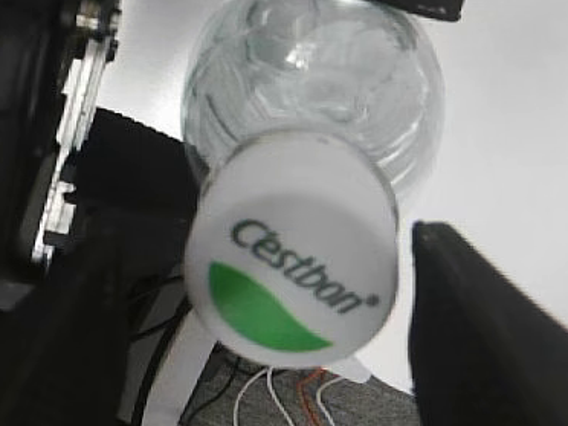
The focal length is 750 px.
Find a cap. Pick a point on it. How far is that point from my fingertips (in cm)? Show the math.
Where the fingertips would meet: at (268, 286), depth ~ 12.1 cm
Cap: at (295, 269), depth ~ 10.1 cm
Forward = object depth - fingertip depth = 10.1 - 12.1 = -2.0 cm
Right of the fingertips ~ 0.4 cm
Down from the fingertips ~ -0.6 cm
Straight-line distance = sqrt(forward**2 + right**2 + down**2) = sqrt((-2.0)**2 + 0.4**2 + (-0.6)**2) = 2.1 cm
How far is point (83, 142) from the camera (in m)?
0.180
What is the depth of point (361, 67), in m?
0.157
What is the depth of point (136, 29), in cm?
27.1
